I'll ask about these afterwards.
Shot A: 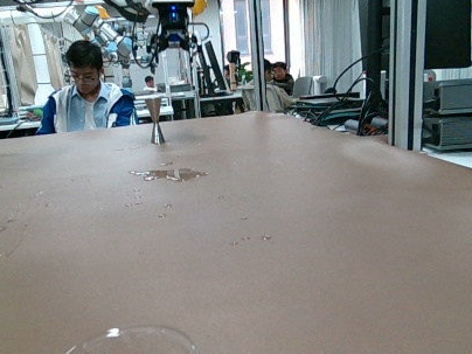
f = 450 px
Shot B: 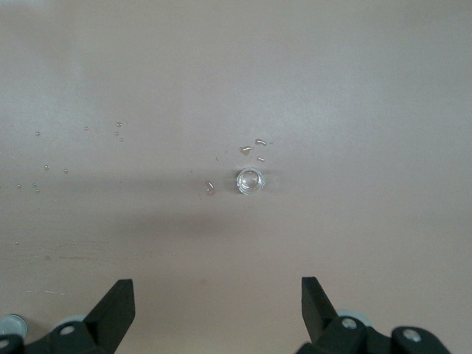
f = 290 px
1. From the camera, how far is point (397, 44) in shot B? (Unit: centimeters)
54.9 cm
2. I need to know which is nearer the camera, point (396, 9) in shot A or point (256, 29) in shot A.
point (396, 9) in shot A
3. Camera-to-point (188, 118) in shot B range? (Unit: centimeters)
57.6 cm
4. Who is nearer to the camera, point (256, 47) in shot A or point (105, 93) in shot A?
point (256, 47) in shot A
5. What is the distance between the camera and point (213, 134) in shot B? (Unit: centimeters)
57.9 cm
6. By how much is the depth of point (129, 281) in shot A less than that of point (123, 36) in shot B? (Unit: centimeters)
20.3 cm
